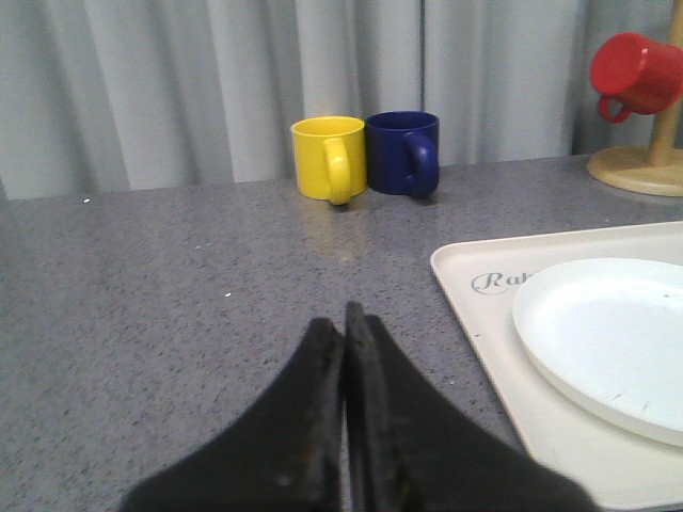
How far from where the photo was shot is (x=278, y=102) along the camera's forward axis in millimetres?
675

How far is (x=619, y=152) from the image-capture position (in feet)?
2.237

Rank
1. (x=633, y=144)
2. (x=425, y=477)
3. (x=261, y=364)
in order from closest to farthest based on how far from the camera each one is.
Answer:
(x=425, y=477) → (x=261, y=364) → (x=633, y=144)

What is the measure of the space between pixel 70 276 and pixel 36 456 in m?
0.222

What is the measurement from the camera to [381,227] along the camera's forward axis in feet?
1.801

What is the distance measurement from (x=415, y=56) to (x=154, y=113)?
331 millimetres

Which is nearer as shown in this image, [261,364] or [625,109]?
[261,364]

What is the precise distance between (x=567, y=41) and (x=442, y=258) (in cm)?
36.1

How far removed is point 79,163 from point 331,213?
1.178 ft

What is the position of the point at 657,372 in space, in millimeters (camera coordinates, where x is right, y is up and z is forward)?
(199, -89, 333)

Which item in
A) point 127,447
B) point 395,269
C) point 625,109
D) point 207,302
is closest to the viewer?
point 127,447

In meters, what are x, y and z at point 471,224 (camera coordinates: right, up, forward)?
(0.134, 0.008, 0.545)

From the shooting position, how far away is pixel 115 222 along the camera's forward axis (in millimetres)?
605

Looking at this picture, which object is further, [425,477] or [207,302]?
[207,302]

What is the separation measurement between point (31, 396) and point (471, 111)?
57.2 centimetres

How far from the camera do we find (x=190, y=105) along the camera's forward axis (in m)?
0.671

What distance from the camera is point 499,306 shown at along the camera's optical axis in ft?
1.340

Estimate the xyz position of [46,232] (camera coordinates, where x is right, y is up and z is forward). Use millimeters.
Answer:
(-332, 0, 592)

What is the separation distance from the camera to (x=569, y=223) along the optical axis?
535mm

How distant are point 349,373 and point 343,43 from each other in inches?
23.31

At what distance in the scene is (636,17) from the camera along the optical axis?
654mm

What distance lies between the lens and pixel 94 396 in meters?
0.348

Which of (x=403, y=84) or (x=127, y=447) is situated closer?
(x=127, y=447)
